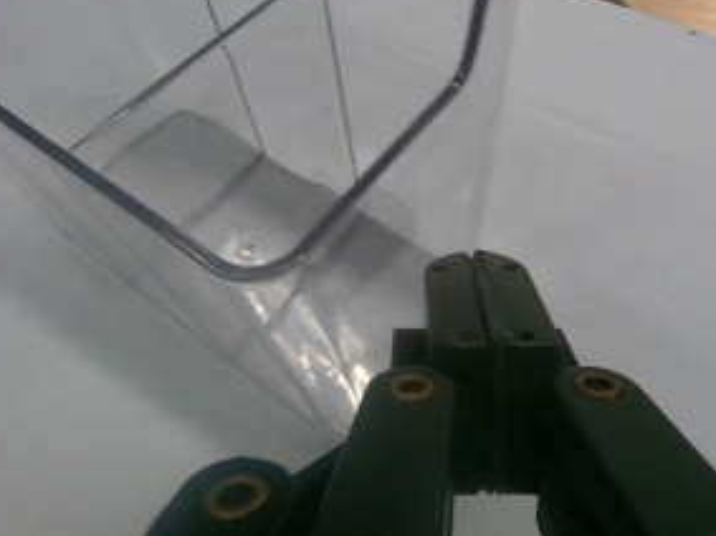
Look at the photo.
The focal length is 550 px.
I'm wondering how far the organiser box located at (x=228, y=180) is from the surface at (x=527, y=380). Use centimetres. 14 cm.
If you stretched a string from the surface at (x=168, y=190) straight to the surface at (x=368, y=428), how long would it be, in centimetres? 14 cm.
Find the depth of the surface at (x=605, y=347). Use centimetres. 14 cm.
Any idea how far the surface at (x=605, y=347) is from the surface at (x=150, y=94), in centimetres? 18 cm.
